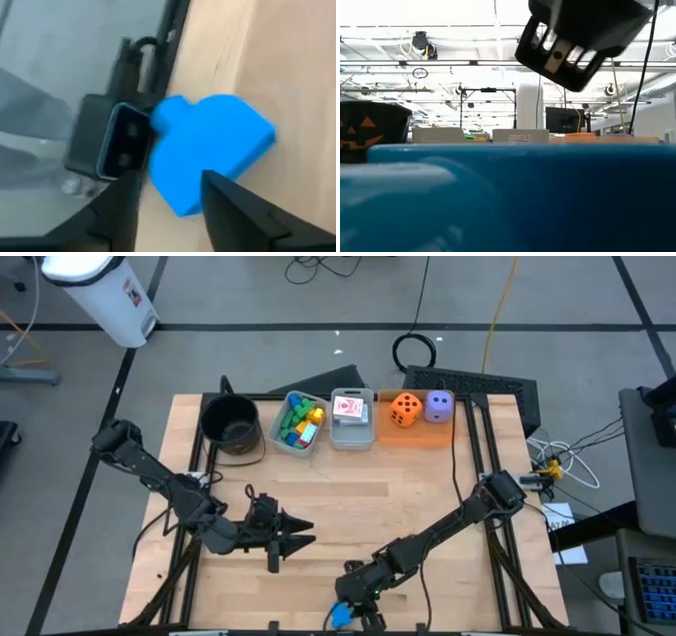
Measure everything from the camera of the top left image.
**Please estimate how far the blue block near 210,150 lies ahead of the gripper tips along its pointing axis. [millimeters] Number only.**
26

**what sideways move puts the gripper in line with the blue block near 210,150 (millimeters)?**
right by 22

